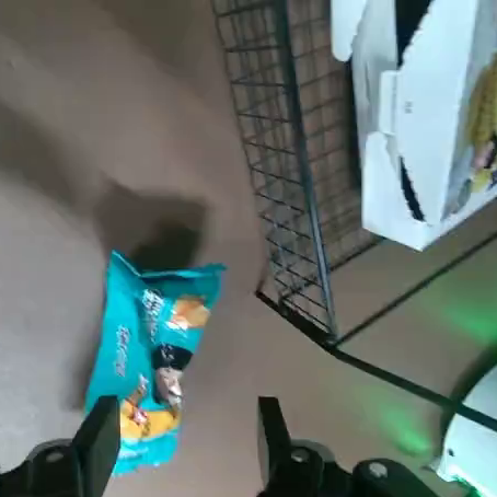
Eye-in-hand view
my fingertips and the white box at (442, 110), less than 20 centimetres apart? Yes.
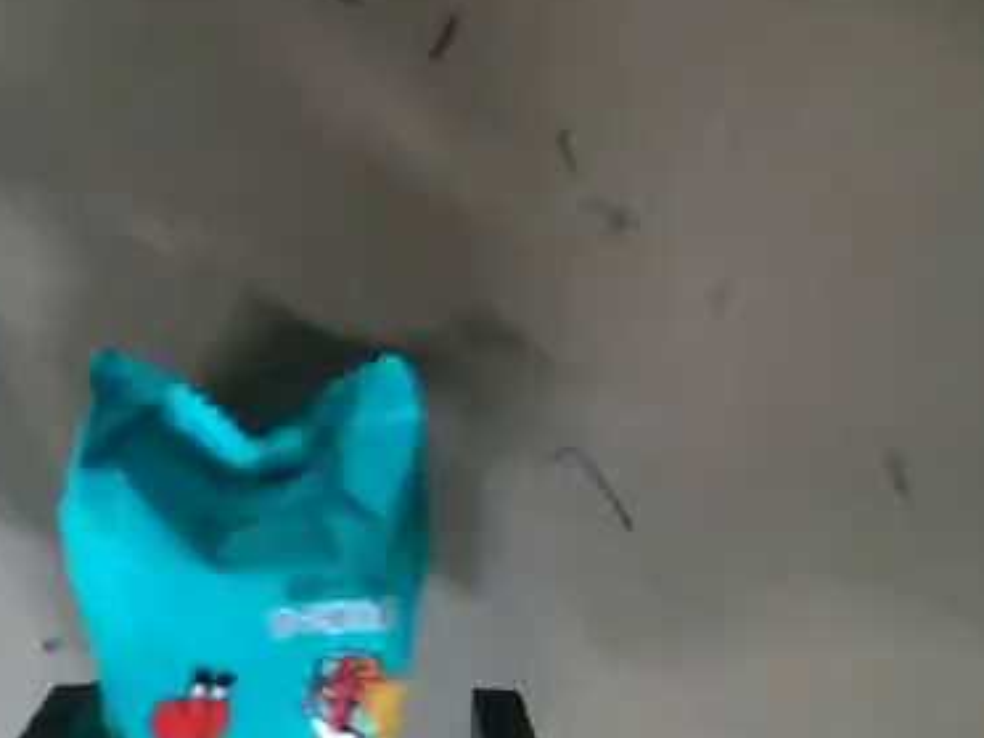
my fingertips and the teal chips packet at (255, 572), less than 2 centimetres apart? No.
